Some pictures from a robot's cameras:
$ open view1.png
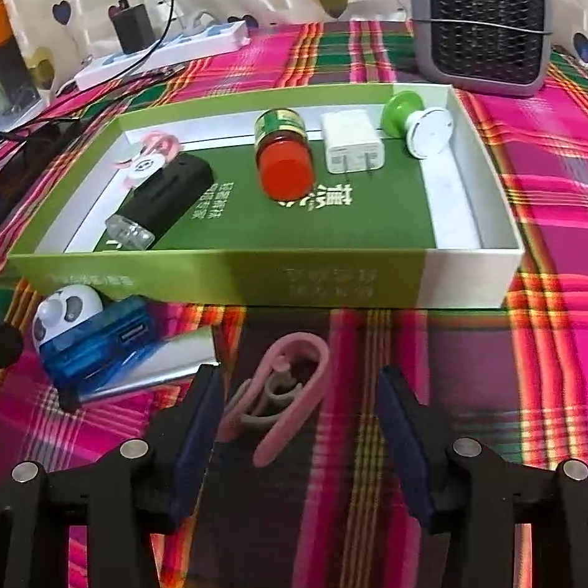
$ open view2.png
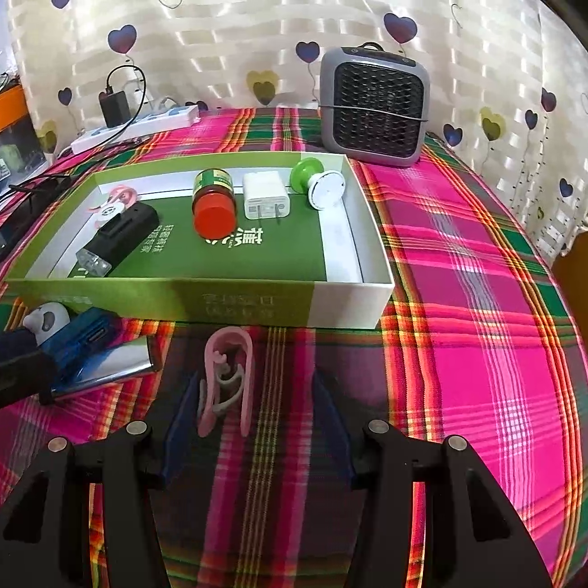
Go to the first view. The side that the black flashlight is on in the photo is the left.
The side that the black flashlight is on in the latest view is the left.
